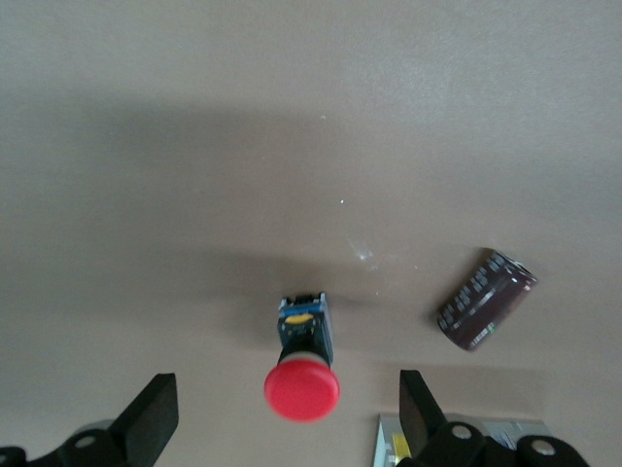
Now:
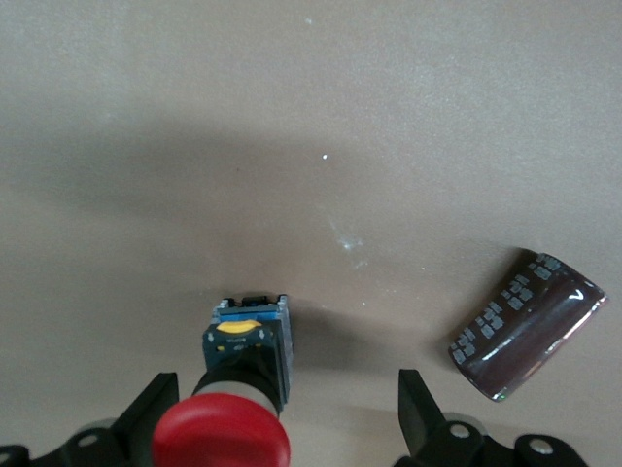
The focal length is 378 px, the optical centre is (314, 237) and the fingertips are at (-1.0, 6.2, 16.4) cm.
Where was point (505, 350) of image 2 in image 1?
[473, 319]
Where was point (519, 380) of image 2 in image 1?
[483, 338]
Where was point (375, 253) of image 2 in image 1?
[382, 260]
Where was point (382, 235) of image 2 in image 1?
[386, 248]
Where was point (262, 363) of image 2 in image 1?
[316, 339]
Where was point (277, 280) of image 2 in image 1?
[317, 283]
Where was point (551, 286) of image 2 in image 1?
[498, 276]
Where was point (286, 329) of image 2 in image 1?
[327, 315]
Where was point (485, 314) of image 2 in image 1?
[460, 294]
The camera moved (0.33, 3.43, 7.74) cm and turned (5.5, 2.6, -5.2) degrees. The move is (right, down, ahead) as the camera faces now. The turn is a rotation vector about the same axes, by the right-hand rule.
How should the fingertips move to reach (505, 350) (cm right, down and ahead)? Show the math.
Same point in image 1: (473, 319)
Lens distortion: small
Without the rotation = (473, 319) rotated by (-5.5, -2.6, 5.2) degrees = (447, 370)
Parallax in x = 447 - 505 = -58 px
Pixels from centre = 447 - 314 = 133 px
Depth = (focal length · move right - pixels from centre · move ahead) / parallax = (378 · 0.33 - 133 · 7.74) / (-58) = (124.74 - 1029.42) / (-58) = -904.68 / (-58) = 15.6 cm
Right of the camera = (x - centre x) · depth / focal length = (505 - 314) · 15.6 / 378 = 7.9 cm
Down from the camera = (y - centre y) · depth / focal length = (350 - 237) · 15.6 / 378 = 4.7 cm
From the fingertips = (right, down, depth) - fingertips = (7.9, 4.7, 15.6) - (-1.0, 6.2, 16.4) = (8.9, -1.5, -0.8) cm
Between the fingers? no
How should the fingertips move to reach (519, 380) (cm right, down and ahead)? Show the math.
Same point in image 1: (483, 338)
Lens distortion: small
Without the rotation = (483, 338) rotated by (-5.5, -2.6, 5.2) degrees = (456, 390)
Parallax in x = 456 - 519 = -63 px
Pixels from centre = 456 - 314 = 142 px
Depth = (focal length · move right - pixels from centre · move ahead) / parallax = (378 · 0.33 - 142 · 7.74) / (-63) = (124.74 - 1099.08) / (-63) = -974.34 / (-63) = 15.5 cm
Right of the camera = (x - centre x) · depth / focal length = (519 - 314) · 15.5 / 378 = 8.4 cm
Down from the camera = (y - centre y) · depth / focal length = (380 - 237) · 15.5 / 378 = 5.9 cm
From the fingertips = (right, down, depth) - fingertips = (8.4, 5.9, 15.5) - (-1.0, 6.2, 16.4) = (9.4, -0.3, -0.9) cm
Between the fingers? no
